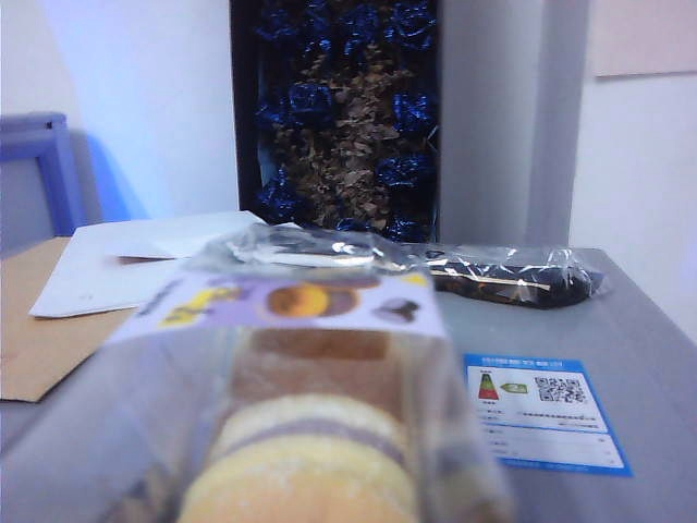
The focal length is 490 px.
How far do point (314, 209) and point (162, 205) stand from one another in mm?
281

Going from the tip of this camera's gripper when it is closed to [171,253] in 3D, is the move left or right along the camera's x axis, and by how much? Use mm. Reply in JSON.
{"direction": "left", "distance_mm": 119}

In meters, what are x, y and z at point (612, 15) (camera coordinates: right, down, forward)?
(0.201, -0.190, 0.387)

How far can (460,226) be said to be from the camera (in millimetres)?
647

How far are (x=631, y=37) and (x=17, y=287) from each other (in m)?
0.469

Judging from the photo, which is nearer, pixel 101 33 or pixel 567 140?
pixel 567 140

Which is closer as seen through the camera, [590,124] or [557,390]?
[557,390]

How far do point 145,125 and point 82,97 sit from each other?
0.094 meters

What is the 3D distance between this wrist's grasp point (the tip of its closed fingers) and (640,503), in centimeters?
9.3

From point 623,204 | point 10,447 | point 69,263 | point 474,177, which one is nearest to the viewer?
point 10,447

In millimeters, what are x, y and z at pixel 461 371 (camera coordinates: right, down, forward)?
(41, 43, 193)

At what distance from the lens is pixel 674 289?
17.60 inches

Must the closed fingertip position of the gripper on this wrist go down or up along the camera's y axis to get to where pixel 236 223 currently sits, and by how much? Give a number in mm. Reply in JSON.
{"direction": "up", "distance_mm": 68}

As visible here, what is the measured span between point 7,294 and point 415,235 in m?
0.346

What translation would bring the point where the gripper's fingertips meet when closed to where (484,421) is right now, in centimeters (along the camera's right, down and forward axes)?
(5.2, 1.6, 6.8)

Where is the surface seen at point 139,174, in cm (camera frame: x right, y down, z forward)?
(-29.8, -11.8, 68.9)

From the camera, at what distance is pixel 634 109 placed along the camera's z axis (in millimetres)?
405

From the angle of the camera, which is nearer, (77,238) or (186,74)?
(77,238)

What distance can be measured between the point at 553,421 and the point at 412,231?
13.96 inches

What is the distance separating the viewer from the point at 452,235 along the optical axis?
2.136ft

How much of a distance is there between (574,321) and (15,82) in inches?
30.24

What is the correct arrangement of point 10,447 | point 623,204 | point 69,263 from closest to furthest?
point 10,447, point 69,263, point 623,204

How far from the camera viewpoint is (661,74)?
394mm

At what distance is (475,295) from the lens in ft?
0.855

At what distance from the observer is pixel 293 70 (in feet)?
1.759

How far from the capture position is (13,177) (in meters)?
0.575

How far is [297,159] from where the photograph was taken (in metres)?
0.538
